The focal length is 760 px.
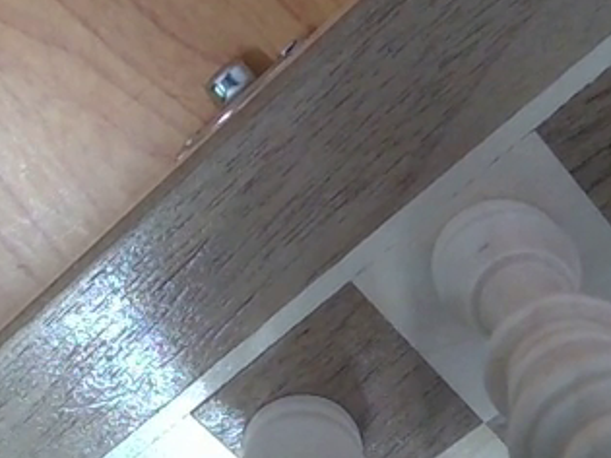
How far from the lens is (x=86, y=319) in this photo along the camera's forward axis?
0.105m

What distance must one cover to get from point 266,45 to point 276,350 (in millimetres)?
46

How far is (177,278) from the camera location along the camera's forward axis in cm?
10.3

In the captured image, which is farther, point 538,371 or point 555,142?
point 555,142

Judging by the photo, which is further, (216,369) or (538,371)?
(216,369)

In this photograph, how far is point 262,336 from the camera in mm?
105

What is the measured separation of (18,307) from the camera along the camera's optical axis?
0.431 feet

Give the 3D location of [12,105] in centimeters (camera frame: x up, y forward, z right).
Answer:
(1.9, 12.0, -4.6)

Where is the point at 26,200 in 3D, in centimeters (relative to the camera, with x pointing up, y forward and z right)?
(0.5, 12.5, -4.6)

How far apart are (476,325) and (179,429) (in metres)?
0.048

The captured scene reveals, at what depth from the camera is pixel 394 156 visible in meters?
0.097

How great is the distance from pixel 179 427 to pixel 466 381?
0.137 feet

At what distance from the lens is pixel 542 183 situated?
98mm

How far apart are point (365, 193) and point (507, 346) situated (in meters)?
0.035

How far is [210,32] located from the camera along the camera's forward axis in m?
0.116

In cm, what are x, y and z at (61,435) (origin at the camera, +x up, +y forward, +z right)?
(-3.0, 11.1, -3.6)

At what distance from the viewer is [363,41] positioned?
0.304ft

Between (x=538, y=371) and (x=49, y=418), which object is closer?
(x=538, y=371)

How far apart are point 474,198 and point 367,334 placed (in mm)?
24

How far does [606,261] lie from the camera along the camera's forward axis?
0.330 ft

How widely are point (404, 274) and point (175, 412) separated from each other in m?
0.039
